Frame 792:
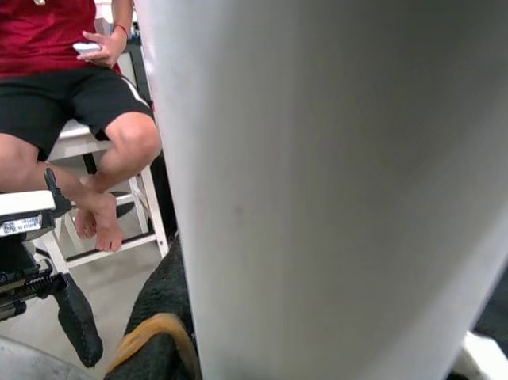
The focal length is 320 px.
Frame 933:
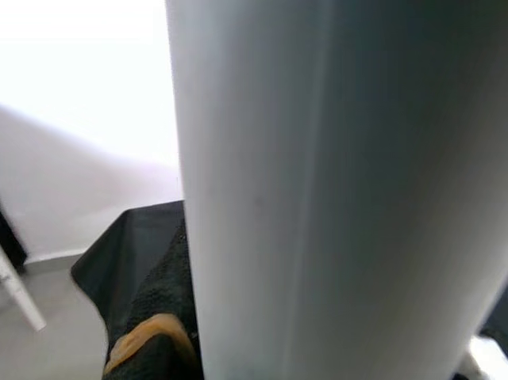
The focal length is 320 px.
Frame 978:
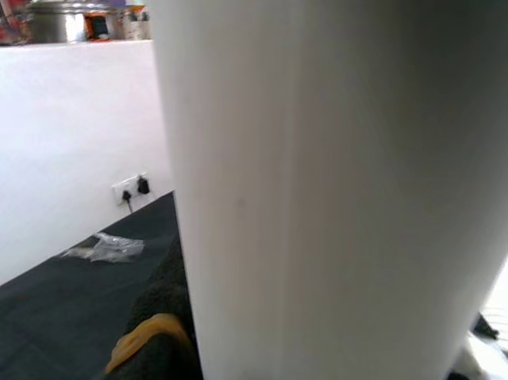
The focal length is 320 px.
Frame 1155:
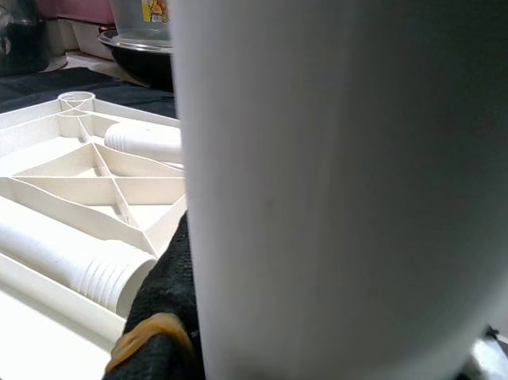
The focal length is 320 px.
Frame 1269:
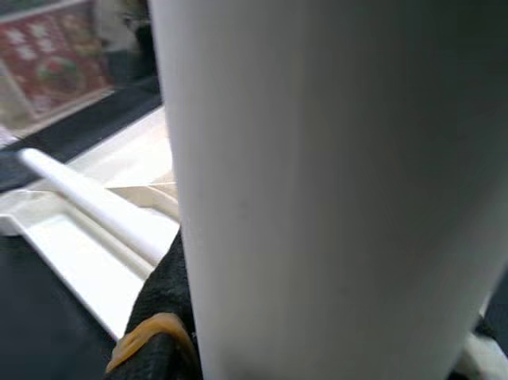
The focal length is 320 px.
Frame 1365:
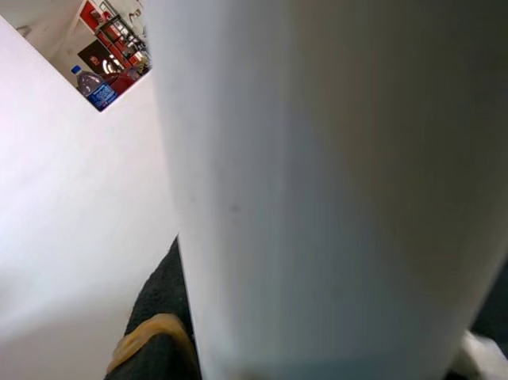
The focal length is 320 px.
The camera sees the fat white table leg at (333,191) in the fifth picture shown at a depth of 46 mm.
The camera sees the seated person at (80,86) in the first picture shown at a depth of 914 mm.
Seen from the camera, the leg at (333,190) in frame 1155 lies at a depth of 49 mm.
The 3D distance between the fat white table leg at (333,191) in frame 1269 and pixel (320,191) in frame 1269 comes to 2 mm.
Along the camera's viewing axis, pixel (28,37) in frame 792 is 864 mm out.
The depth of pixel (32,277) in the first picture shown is 206 mm.
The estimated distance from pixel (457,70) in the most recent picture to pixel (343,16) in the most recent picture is 15 mm.
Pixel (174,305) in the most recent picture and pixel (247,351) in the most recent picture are 17 mm apart.
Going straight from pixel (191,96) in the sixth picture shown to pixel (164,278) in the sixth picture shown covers 37 mm.
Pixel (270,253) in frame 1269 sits 53 mm from the camera.
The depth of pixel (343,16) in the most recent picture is 37 mm.
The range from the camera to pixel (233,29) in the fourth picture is 45 mm.
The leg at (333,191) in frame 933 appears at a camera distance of 38 mm.
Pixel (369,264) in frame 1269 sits 50 mm from the camera.
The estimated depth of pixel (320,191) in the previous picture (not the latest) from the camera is 46 mm.
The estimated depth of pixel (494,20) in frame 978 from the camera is 31 mm.
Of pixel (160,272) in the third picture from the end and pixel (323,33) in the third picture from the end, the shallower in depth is pixel (323,33) in the third picture from the end.
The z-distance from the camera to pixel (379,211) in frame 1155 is 49 mm.
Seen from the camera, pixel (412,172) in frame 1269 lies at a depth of 44 mm.
